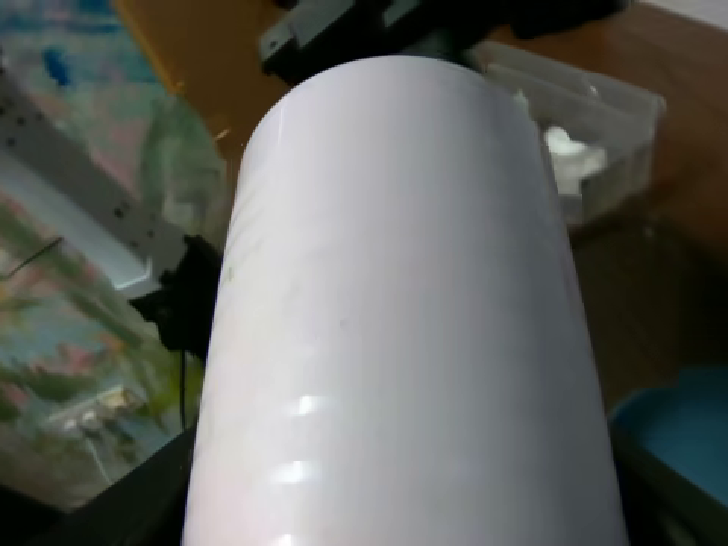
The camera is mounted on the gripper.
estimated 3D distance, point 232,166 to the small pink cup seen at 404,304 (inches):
39.7
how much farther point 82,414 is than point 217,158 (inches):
16.3
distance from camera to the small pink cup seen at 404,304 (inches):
2.4
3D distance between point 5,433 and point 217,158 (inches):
41.3
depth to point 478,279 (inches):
2.6
